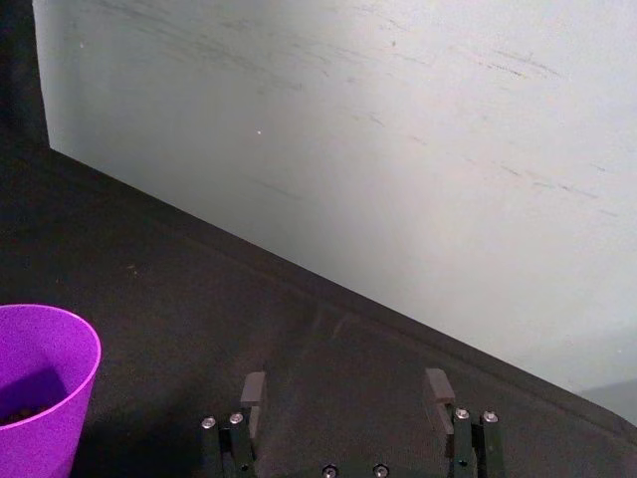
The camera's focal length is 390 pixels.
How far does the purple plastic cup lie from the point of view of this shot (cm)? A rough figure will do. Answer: roughly 19 centimetres
